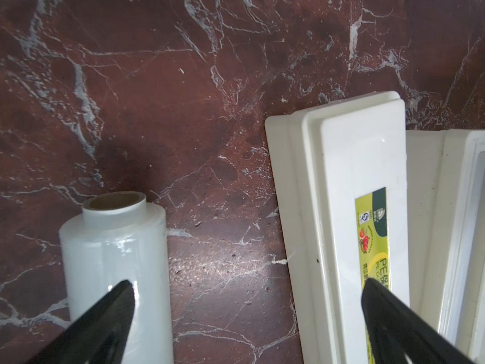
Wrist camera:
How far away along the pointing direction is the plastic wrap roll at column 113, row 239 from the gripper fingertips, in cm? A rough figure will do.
About 5 centimetres, forward only.
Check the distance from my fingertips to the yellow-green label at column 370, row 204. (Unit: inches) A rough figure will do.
Around 5 inches, I'd say.
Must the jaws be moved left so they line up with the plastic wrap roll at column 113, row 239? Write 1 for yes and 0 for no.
1
